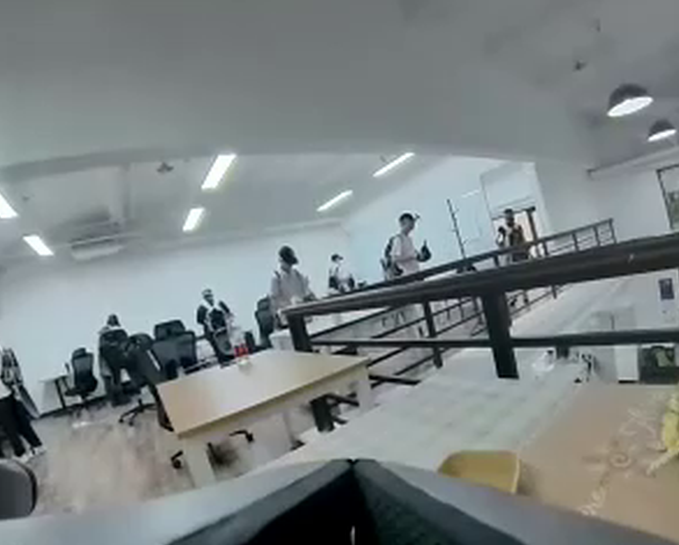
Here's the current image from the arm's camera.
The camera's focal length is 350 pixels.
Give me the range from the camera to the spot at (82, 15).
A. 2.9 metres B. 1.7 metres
B
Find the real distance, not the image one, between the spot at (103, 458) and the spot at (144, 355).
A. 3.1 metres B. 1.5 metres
B
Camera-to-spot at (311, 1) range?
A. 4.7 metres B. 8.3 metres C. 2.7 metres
C
